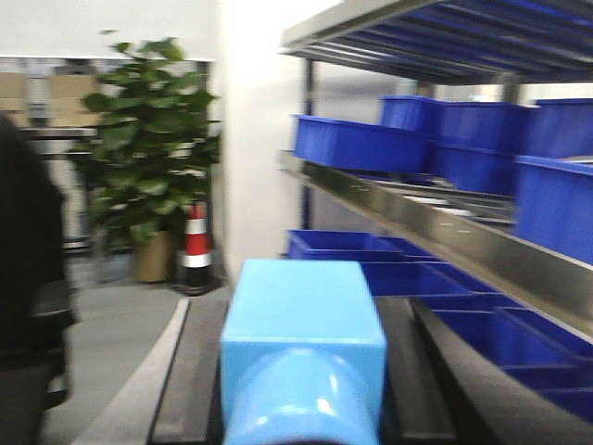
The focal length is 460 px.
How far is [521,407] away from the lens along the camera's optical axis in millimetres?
72

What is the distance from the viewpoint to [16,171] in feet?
4.376

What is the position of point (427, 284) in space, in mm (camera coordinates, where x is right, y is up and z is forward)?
(544, -319, 1912)

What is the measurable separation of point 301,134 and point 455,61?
688 millimetres

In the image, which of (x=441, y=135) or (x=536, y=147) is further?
(x=441, y=135)

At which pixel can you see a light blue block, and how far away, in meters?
(305, 325), 0.088 meters

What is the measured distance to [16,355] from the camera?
137.6 cm

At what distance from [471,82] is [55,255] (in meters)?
1.911

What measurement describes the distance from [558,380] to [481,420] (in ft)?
4.327

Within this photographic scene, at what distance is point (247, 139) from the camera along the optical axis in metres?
2.332

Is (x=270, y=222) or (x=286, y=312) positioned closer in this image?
(x=286, y=312)

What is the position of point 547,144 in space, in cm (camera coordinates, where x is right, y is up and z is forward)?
(50.4, 12.8, 93.1)

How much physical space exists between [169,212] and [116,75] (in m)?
0.826

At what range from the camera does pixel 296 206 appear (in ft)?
7.947

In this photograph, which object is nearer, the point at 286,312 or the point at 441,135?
the point at 286,312

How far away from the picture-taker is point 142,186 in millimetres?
2450

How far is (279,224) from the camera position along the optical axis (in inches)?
95.87

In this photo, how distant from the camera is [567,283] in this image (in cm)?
73.4
